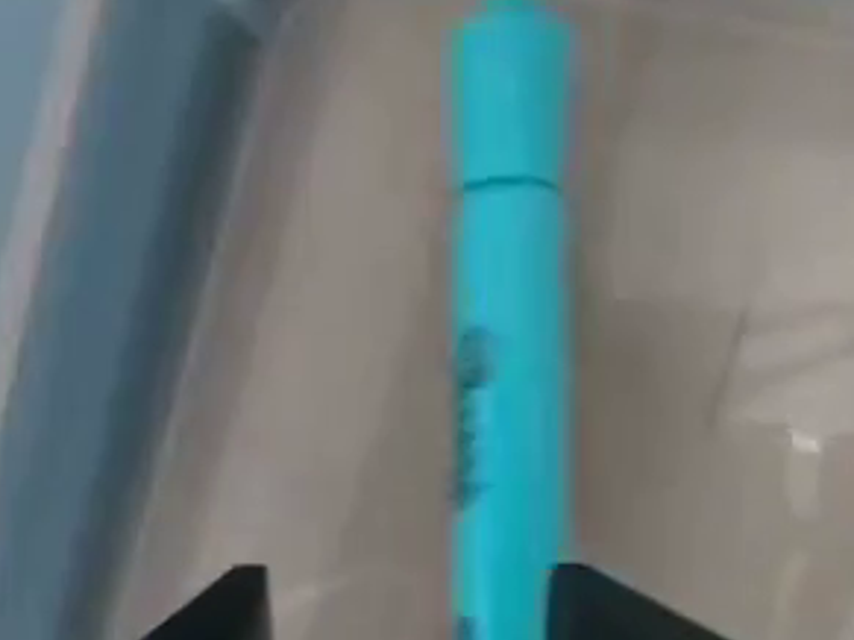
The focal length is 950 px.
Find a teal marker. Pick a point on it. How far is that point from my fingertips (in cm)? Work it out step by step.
Where the fingertips would meet: pixel (419, 615), depth ≈ 11.0 cm
Teal marker: pixel (500, 415), depth ≈ 12.3 cm
Ahead = object depth - fingertip depth = 12.3 - 11.0 = 1.3 cm
Right of the fingertips ≈ 1.2 cm
Down from the fingertips ≈ -2.3 cm
Total distance = √(ahead² + right² + down²) = √(1.3² + 1.2² + (-2.3)²) = 2.9 cm
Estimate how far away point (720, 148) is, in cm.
13.7
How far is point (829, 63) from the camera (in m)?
0.132
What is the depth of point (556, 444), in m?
0.124
